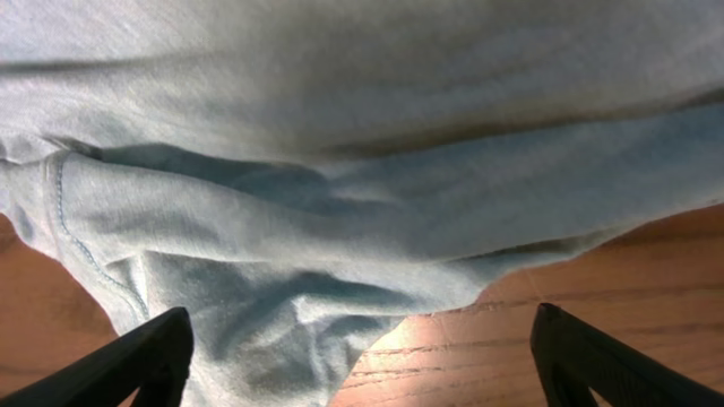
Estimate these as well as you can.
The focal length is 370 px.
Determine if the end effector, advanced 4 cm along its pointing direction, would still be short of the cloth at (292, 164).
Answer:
Yes.
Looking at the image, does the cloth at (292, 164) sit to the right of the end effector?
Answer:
No.
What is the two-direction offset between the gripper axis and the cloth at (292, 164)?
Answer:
Left by 2.5 cm; up by 2.6 cm.
